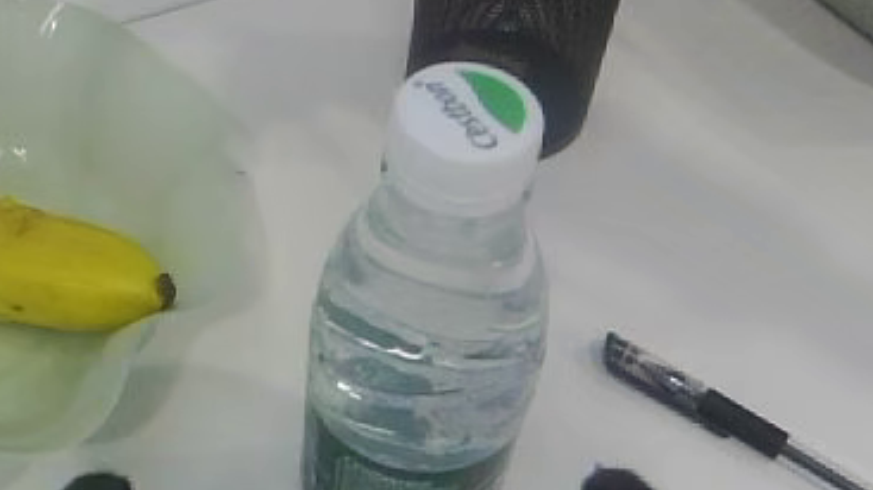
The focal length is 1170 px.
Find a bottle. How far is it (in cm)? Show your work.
Position in the image: (429, 319)
Endpoints: (310, 325), (543, 337)
Span in the image = √((543 − 310)² + (337 − 325)²) = 233 px
Actual span ≈ 5.6 cm
Distance = focal length × actual span ÷ span in the image = 1170 × 5.6 ÷ 233 = 28.1 cm
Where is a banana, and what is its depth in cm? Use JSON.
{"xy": [1, 260], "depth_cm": 38.1}
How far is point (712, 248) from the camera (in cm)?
45.8
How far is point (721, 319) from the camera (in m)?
0.435
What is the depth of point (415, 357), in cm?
26.6
